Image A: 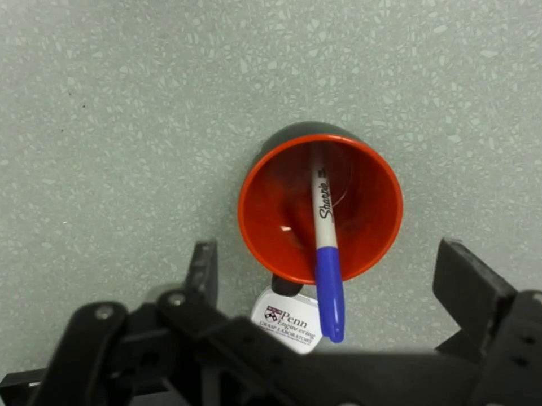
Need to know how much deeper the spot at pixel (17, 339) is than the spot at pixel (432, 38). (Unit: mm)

95

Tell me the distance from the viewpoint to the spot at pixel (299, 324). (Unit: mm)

337

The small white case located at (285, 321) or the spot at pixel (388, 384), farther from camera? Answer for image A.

small white case located at (285, 321)

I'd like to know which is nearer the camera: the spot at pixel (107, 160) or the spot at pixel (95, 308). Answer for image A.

spot at pixel (95, 308)

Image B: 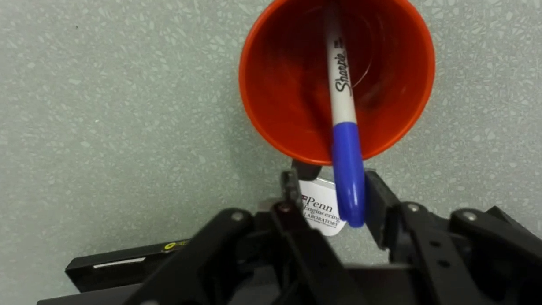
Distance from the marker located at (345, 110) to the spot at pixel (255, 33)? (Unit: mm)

59

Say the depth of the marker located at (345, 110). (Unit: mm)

166

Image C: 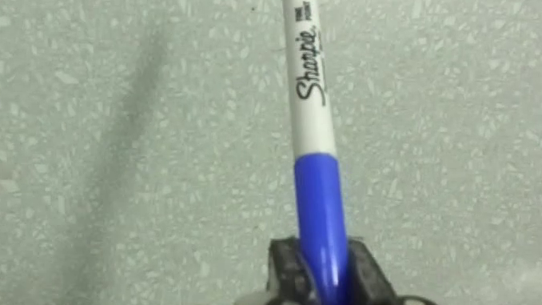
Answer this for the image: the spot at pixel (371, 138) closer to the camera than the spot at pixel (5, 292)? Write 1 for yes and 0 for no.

0

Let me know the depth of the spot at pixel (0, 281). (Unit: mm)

269

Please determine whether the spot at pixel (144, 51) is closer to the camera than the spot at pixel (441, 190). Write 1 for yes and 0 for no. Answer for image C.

1

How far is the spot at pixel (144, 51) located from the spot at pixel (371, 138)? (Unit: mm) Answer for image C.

124

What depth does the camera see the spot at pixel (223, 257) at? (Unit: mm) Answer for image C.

300

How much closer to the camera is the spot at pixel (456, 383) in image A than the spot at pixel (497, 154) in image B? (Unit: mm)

155

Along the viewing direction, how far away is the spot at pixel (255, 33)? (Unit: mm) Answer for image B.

141

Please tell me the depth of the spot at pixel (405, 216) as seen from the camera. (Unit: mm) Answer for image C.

327

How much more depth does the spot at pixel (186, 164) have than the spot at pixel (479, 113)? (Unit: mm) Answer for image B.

52

